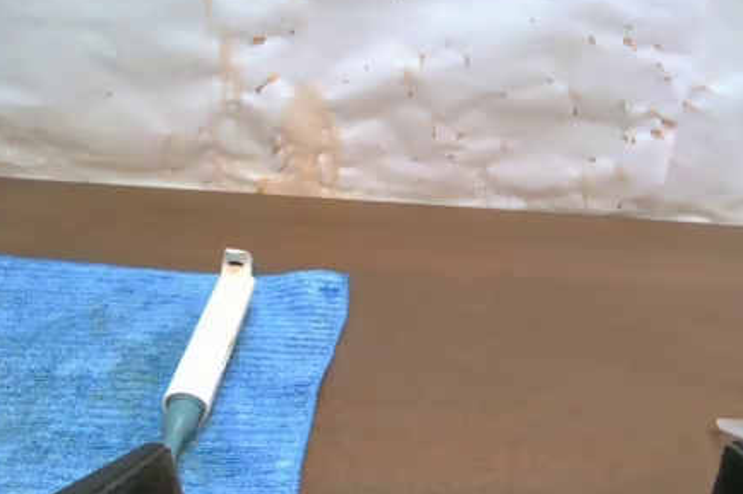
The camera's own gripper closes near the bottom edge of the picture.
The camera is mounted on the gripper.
> How far is it, along the gripper's heading, from the fingertips to the blue cloth located at (40, 352) in cm? No need to be exact.
21
> Please say whether the blue cloth located at (40, 352) lies to the right of the robot's hand. Answer yes or no.
No
